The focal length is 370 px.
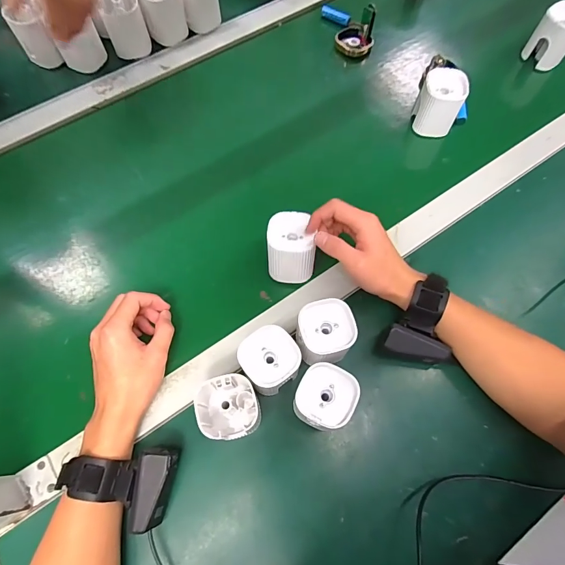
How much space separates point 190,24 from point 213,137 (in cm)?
16.3

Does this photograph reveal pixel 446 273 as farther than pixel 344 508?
Yes

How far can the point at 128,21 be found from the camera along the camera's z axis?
1.870 ft

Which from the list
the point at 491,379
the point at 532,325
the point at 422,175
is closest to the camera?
the point at 491,379

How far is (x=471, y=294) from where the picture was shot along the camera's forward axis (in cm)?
45.0

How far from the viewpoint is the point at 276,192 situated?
1.690 feet

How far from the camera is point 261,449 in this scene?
1.222ft

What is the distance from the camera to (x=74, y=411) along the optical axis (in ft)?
1.281

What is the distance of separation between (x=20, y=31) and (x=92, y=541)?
661 mm

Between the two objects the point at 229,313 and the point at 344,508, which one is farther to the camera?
the point at 229,313

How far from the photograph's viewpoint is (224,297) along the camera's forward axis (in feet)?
1.475

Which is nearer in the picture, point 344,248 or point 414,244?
point 344,248

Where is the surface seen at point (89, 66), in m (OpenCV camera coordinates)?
(-0.298, -0.332, 0.604)

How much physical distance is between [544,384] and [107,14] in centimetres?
71.7

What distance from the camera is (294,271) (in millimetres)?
427

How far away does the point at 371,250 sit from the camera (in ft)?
1.226

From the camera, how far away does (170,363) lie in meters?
0.403

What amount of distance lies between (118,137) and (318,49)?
0.360 metres

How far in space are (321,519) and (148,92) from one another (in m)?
0.637

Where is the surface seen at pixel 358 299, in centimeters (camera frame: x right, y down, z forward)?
(9.2, 2.2, 43.4)

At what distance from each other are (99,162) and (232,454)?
0.469 meters

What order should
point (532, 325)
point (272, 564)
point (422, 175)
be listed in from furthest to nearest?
1. point (422, 175)
2. point (532, 325)
3. point (272, 564)

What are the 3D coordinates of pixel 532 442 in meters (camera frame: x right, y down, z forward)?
(0.252, 0.162, 0.351)
